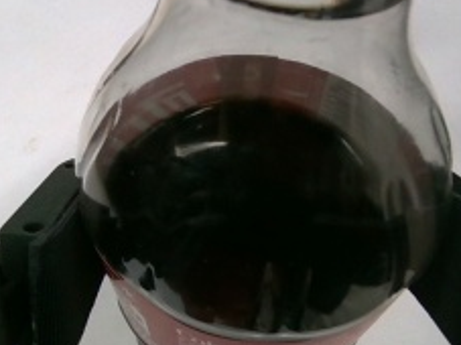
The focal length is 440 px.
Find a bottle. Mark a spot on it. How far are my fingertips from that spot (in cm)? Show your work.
Where the fingertips would meet: at (254, 186), depth: about 11.2 cm
Bottle: at (265, 157), depth: about 6.5 cm
Forward = object depth - fingertip depth = 6.5 - 11.2 = -4.7 cm
Right of the fingertips: about -0.3 cm
Down from the fingertips: about -0.5 cm
Distance = sqrt(forward^2 + right^2 + down^2) = sqrt((-4.7)^2 + (-0.3)^2 + (-0.5)^2) = 4.7 cm
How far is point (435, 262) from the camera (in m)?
0.09
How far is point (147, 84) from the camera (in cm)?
7.0
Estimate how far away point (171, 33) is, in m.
0.06
